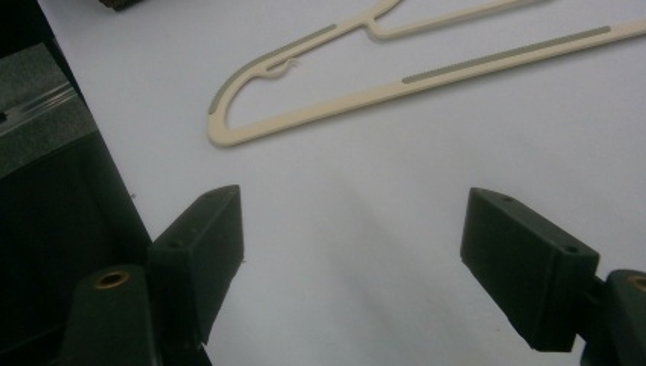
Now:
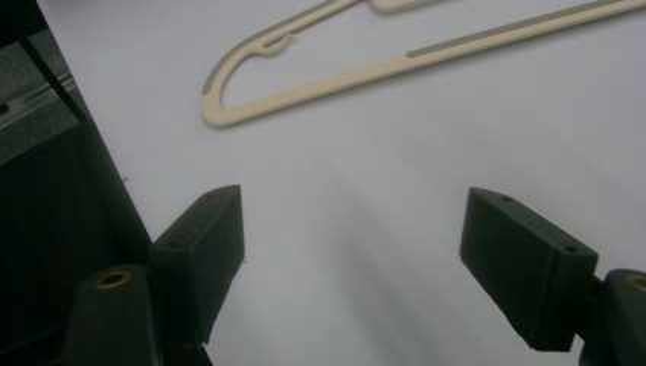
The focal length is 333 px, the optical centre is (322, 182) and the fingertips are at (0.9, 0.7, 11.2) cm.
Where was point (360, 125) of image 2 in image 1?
[359, 146]
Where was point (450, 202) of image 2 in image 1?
[450, 211]
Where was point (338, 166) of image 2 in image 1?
[339, 183]
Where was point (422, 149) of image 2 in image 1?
[419, 167]
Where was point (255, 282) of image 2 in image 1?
[254, 283]
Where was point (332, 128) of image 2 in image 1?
[333, 149]
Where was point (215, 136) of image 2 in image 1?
[220, 155]
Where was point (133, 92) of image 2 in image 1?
[140, 110]
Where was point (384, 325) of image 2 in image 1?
[382, 329]
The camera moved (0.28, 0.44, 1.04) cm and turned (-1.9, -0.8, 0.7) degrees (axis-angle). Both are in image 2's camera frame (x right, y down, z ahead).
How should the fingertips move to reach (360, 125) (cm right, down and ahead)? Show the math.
Match in image 1: (359, 146)
Lens distortion: small
With the camera's turn undone = (359, 146) rotated by (1.9, 0.8, -0.7) degrees = (363, 134)
Disparity in y = 134 - 125 = 9 px, too small to triangulate
Depth ≈ 20.0 cm
Right of the camera = (x - centre x) * depth / focal length = (360 - 322) * 20.0 / 333 = 2.3 cm
Down from the camera = (y - centre y) * depth / focal length = (125 - 182) * 20.0 / 333 = -3.4 cm
Offset = (right, down, depth) - fingertips = (2.3, -3.4, 20.0) - (0.9, 0.7, 11.2) = (1.4, -4.1, 8.8) cm
Is that point where the fingertips would close? no
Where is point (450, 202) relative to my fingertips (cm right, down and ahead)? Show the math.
Match in image 1: (450, 211)
Lens distortion: small
With the camera's turn undone = (450, 211) rotated by (1.9, 0.8, -0.7) degrees = (455, 198)
Disparity in x = 455 - 450 = 5 px, too small to triangulate
Depth ≈ 17.4 cm
Right of the camera = (x - centre x) * depth / focal length = (450 - 322) * 17.4 / 333 = 6.7 cm
Down from the camera = (y - centre y) * depth / focal length = (202 - 182) * 17.4 / 333 = 1.0 cm
Offset = (right, down, depth) - fingertips = (6.7, 1.0, 17.4) - (0.9, 0.7, 11.2) = (5.8, 0.3, 6.2) cm
Is that point where the fingertips would close? no
